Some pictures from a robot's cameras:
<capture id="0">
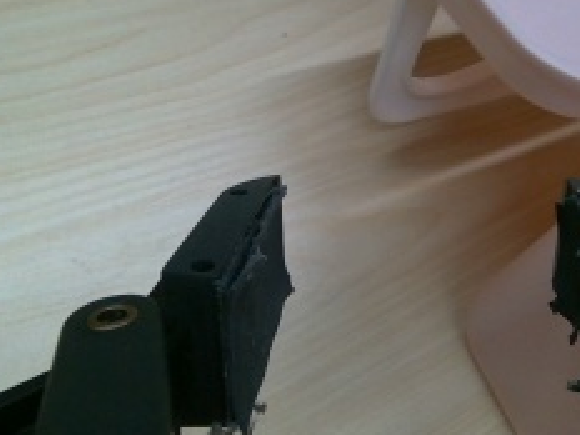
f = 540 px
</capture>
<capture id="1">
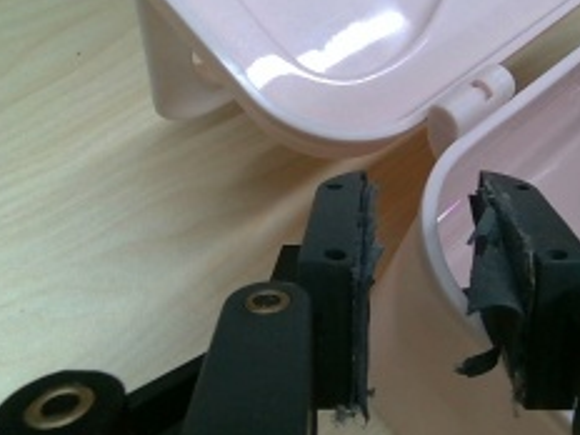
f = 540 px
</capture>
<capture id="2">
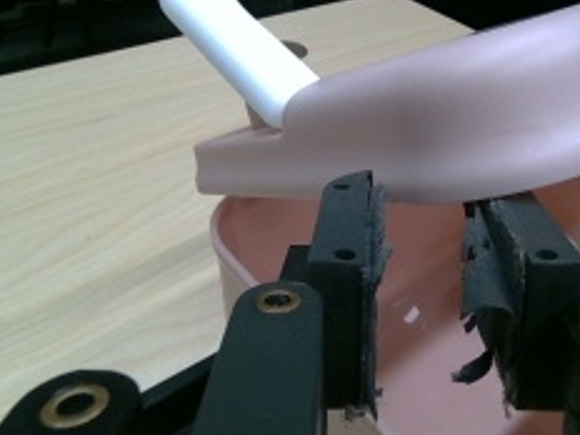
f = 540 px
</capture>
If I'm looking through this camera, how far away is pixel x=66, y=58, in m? 1.828 meters
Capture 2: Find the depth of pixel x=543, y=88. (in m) 0.085 meters
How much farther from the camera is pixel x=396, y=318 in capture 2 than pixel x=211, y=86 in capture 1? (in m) 0.104 meters
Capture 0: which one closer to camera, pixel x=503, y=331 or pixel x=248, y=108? pixel x=503, y=331
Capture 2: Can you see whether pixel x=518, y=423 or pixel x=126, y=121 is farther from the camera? pixel x=126, y=121
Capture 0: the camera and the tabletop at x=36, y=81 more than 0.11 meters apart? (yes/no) yes
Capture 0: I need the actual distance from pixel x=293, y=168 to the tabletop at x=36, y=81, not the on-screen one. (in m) 0.115 meters
